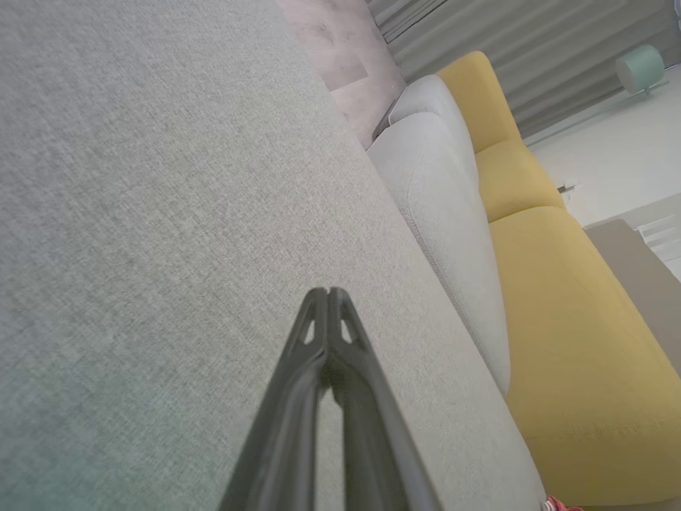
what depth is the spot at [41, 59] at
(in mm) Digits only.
121
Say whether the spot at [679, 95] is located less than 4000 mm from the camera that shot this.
yep
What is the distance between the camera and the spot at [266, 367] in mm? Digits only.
155
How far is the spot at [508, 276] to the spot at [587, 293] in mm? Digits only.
271
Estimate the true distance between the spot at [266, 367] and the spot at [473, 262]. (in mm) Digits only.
694
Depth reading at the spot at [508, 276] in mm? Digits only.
1254
